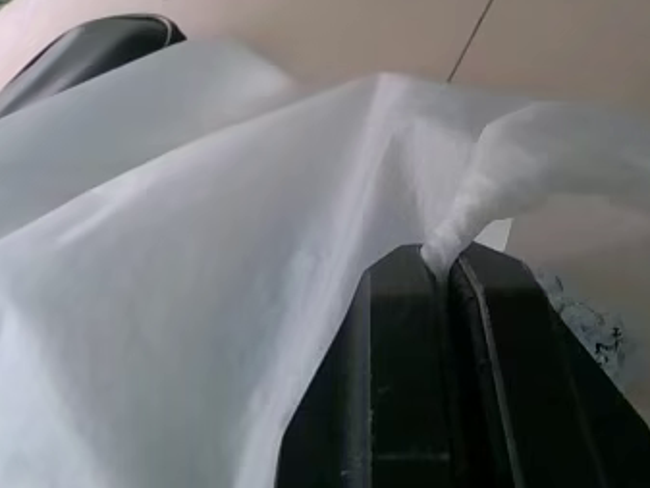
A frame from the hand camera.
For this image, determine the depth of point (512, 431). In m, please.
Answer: Point (512, 431) sits about 0.062 m away.
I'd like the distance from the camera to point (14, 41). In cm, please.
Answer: That's 55.1 cm.
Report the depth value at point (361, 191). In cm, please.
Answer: 12.9 cm or so.
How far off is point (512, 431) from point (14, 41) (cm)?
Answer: Roughly 56.5 cm in a straight line.
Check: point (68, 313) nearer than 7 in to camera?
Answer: Yes.
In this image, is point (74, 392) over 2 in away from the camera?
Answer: Yes.
